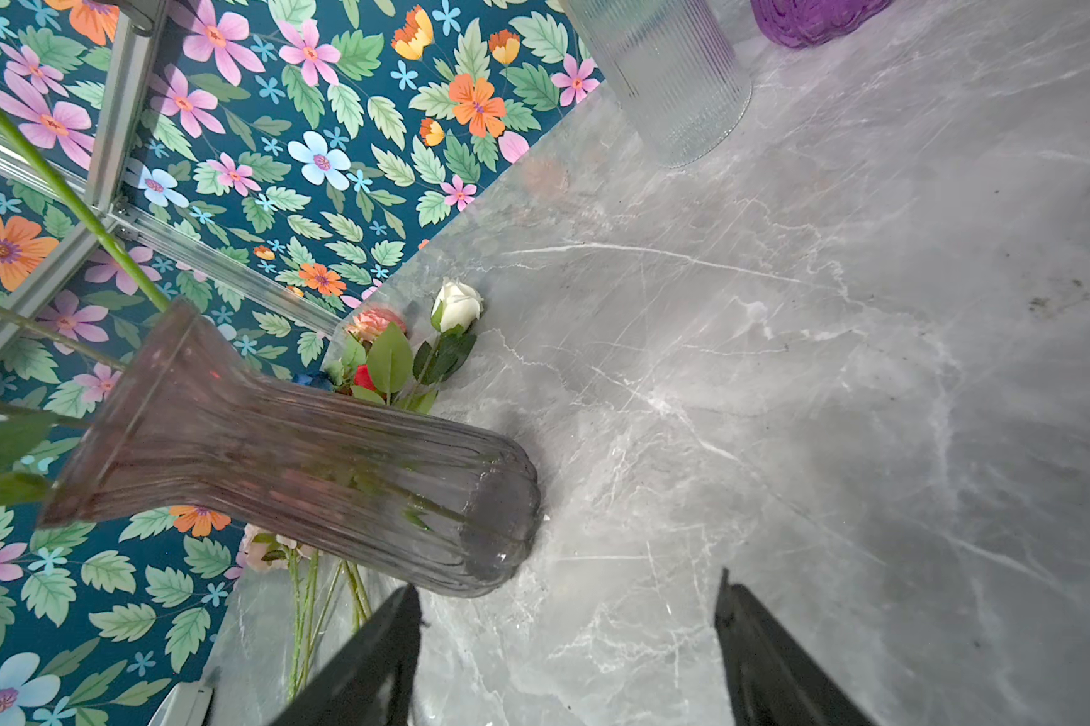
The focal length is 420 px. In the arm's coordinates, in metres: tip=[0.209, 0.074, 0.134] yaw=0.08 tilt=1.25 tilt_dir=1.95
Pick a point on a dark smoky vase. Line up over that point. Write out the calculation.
Dark smoky vase: at (299, 458)
Where the gripper would land: (775, 654)
Error right in the image ≈ -0.153 m
Error up in the image ≈ 0.077 m
Image right, in the arm's axes = (cos(yaw), sin(yaw)) = (cos(0.08), sin(0.08)) = (0.997, 0.080)
Image up, in the arm's axes = (-sin(yaw), cos(yaw)) = (-0.080, 0.997)
Move = error right × image right + error up × image up = -0.153 × (0.997, 0.080) + 0.077 × (-0.080, 0.997) = (-0.159, 0.065) m
Target = tip + move = (0.209, 0.074) + (-0.159, 0.065) = (0.050, 0.139) m
Distance to move = √((-0.159)² + 0.065²) = 0.172 m
Lined up already (within 0.02 m)? 0.172 ≥ 0.02, so no
